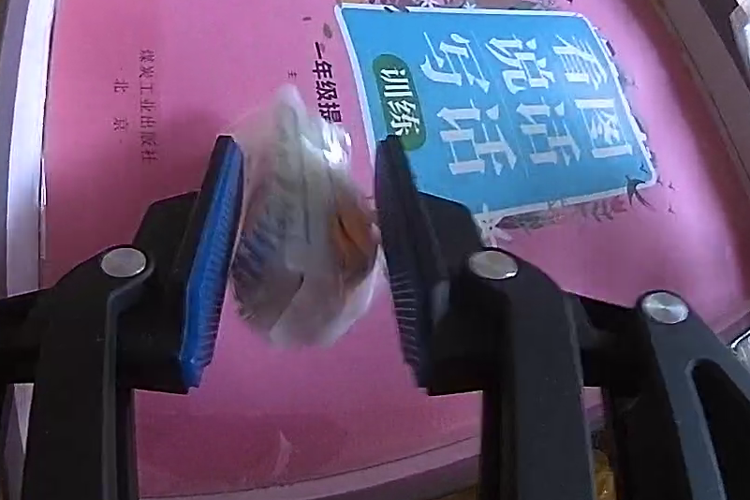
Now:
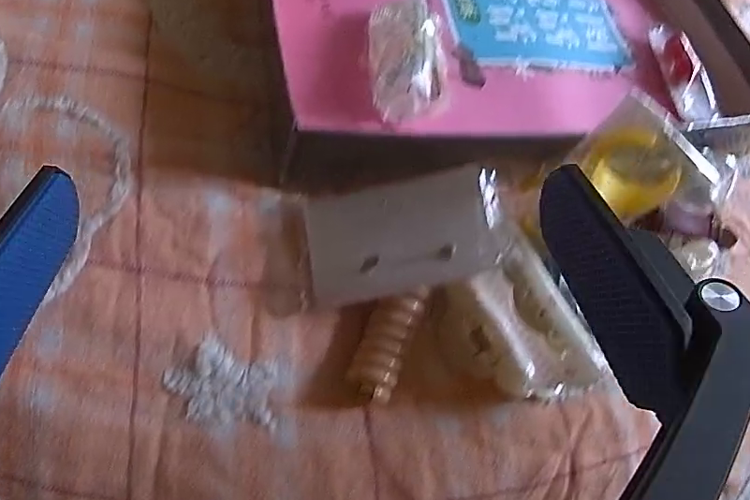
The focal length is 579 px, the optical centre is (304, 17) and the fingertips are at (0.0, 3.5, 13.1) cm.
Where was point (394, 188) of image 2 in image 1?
out of view
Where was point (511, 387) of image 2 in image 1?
out of view
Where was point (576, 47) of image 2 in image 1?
[575, 163]
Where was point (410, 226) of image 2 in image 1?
out of view
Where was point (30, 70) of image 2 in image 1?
out of view
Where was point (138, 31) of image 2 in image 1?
out of view
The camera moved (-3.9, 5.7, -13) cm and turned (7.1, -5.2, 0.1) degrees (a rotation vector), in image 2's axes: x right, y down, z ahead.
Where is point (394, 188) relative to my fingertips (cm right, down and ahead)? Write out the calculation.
Match in image 1: out of view, so can't triangulate
Depth by eye: about 19.6 cm
Right of the camera: about 3.2 cm
Down from the camera: about 6.0 cm
Offset = (right, down, depth) - fingertips = (3.2, 6.0, 19.6) - (0.0, 3.5, 13.1) = (3.2, 2.5, 6.5) cm
Between the fingers? no
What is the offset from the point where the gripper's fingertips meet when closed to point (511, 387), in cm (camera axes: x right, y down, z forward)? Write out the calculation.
Match in image 1: out of view, so can't triangulate
Depth by eye: about 16.0 cm
Right of the camera: about 7.1 cm
Down from the camera: about 12.7 cm
Offset = (right, down, depth) - fingertips = (7.1, 12.7, 16.0) - (0.0, 3.5, 13.1) = (7.1, 9.2, 2.9) cm
Between the fingers? no
